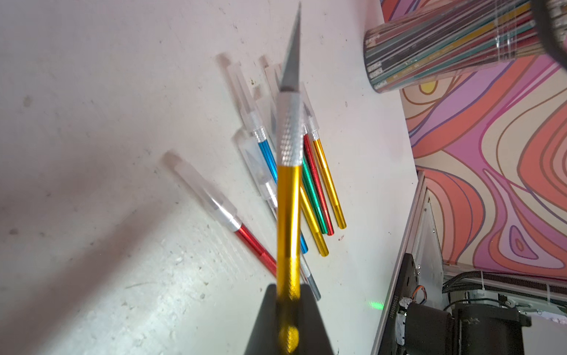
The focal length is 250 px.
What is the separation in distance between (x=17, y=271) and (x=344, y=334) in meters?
0.257

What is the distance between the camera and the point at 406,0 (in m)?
0.391

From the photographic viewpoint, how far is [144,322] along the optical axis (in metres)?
0.117

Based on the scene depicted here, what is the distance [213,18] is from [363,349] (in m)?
0.335

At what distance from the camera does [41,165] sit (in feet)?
0.293

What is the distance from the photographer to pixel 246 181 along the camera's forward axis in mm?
163

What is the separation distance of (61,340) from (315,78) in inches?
8.82

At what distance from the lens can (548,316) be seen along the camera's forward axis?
0.258 m

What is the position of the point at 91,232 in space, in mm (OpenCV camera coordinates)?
(-77, 20, 101)

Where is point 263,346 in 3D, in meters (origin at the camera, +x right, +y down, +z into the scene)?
(-0.005, 0.042, 0.068)

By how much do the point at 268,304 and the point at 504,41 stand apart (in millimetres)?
318

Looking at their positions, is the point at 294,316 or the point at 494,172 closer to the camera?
the point at 294,316

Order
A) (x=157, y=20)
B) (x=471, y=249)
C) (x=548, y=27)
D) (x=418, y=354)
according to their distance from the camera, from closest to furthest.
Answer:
(x=157, y=20), (x=548, y=27), (x=418, y=354), (x=471, y=249)

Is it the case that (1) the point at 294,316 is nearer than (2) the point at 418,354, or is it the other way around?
(1) the point at 294,316

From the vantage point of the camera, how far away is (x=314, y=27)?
0.226 metres

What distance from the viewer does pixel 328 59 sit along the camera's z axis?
0.244 m

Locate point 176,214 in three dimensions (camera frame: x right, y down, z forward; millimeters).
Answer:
(-54, 17, 128)

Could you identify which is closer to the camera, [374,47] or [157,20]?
[157,20]

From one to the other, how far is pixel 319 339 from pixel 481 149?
534mm

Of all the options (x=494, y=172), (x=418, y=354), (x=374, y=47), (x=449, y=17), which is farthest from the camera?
(x=494, y=172)

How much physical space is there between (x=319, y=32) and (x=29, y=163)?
231 millimetres

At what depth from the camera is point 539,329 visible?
10.09 inches

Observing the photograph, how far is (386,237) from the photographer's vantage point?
35.5cm
